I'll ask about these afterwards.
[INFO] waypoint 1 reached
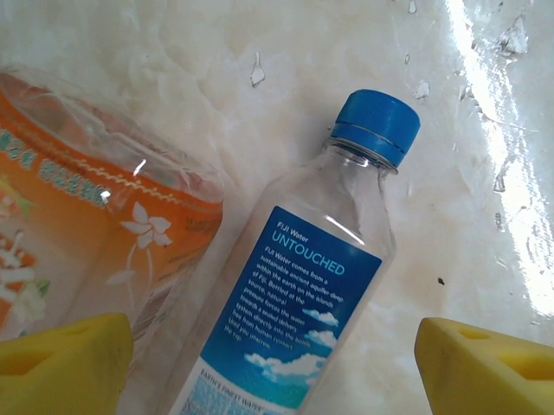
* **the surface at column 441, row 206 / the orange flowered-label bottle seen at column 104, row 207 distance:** 14.1 cm
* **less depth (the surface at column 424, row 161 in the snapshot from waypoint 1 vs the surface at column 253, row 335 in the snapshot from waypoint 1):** the surface at column 253, row 335 in the snapshot from waypoint 1
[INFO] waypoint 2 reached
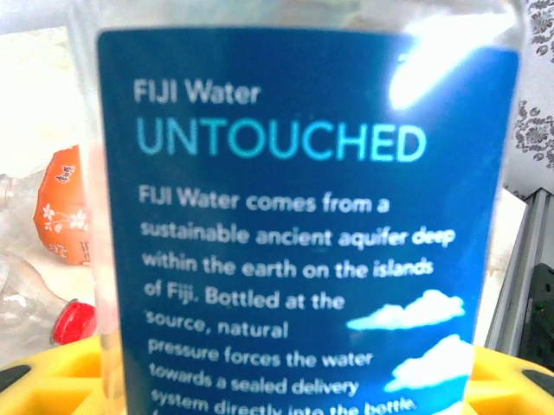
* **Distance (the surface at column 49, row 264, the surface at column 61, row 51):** 33.6 cm
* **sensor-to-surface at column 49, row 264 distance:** 28.8 cm
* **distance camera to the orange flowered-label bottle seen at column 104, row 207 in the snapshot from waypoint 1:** 10.1 cm
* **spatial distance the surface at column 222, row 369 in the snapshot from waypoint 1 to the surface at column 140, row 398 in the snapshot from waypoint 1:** 10.4 cm
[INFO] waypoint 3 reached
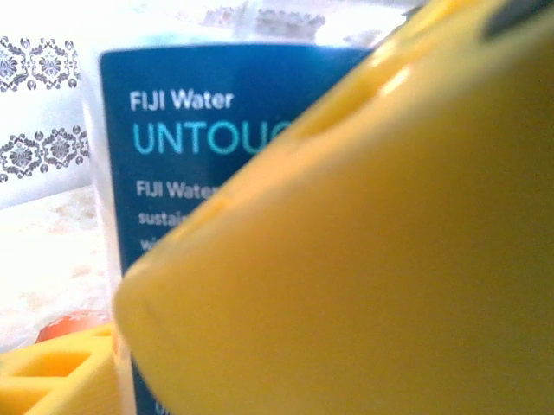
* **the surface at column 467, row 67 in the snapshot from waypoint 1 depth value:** 15.3 cm
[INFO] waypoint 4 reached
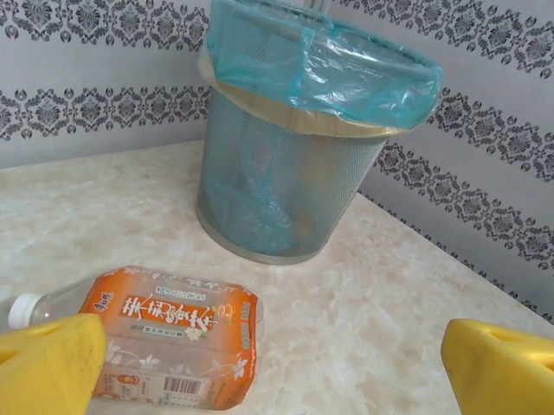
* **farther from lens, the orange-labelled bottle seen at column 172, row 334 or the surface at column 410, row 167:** the surface at column 410, row 167
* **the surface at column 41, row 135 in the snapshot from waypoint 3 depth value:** 52.3 cm
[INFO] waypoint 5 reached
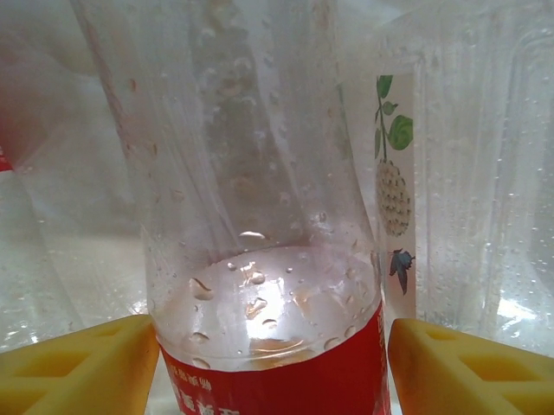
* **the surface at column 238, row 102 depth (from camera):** 11.3 cm
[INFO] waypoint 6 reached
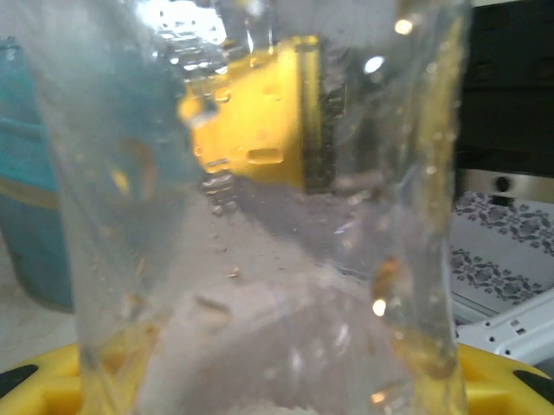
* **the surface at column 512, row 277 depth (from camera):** 67.9 cm
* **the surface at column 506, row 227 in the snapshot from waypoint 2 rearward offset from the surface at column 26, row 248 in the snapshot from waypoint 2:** 22.1 cm
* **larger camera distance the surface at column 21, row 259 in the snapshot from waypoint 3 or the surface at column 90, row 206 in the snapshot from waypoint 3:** the surface at column 90, row 206 in the snapshot from waypoint 3
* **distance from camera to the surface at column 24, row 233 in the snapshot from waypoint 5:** 11.8 cm
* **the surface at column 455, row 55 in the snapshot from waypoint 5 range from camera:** 11.7 cm
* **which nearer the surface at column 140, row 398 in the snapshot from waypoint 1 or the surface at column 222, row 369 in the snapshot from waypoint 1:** the surface at column 222, row 369 in the snapshot from waypoint 1
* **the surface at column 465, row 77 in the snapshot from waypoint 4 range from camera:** 59.2 cm
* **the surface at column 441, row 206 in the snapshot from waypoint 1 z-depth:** 15.9 cm
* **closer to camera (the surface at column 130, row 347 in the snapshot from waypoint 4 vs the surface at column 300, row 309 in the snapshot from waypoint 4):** the surface at column 130, row 347 in the snapshot from waypoint 4
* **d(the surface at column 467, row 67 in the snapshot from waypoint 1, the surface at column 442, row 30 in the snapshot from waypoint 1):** 2.0 cm
